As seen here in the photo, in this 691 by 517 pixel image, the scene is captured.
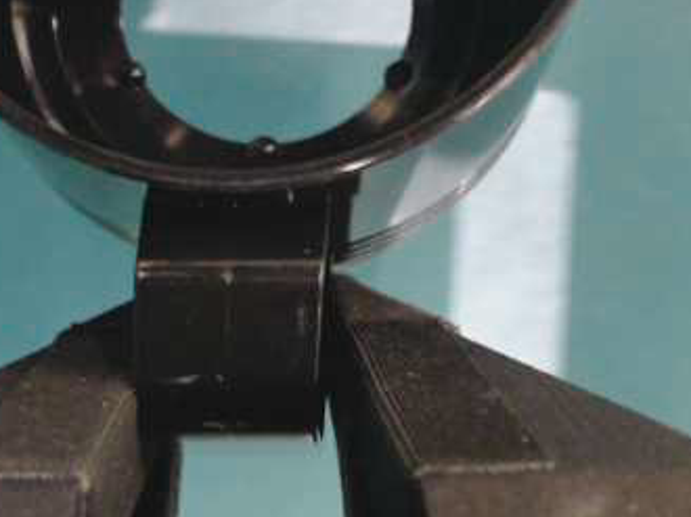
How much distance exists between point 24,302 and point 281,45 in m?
0.060

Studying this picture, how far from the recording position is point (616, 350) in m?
0.217

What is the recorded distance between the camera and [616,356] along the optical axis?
217 millimetres

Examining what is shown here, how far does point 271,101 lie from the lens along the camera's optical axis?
21.8cm

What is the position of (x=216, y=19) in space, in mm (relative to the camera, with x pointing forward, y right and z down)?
(219, -21, -39)

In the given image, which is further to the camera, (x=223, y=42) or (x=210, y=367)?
(x=223, y=42)

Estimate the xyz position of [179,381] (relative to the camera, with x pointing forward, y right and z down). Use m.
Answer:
(0.116, -0.015, 0.011)

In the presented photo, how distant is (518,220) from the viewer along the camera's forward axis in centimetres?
21.8

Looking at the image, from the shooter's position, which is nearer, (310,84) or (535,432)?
(535,432)

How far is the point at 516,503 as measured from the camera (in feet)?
0.267

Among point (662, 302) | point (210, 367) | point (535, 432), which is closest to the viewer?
point (535, 432)

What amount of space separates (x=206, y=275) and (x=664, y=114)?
124 millimetres

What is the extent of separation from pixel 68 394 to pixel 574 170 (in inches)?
5.12

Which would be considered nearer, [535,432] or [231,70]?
[535,432]

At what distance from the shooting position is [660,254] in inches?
8.59

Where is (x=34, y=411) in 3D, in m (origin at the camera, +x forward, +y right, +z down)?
(0.101, -0.024, 0.012)

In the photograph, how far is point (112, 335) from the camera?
12.7 cm

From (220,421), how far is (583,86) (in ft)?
0.395

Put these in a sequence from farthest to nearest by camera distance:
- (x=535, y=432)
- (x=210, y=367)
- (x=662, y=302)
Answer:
(x=662, y=302) → (x=210, y=367) → (x=535, y=432)

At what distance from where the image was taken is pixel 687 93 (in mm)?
220

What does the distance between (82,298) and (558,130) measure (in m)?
0.082

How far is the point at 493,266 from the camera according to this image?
21.7 centimetres

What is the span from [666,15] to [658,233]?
0.118 feet
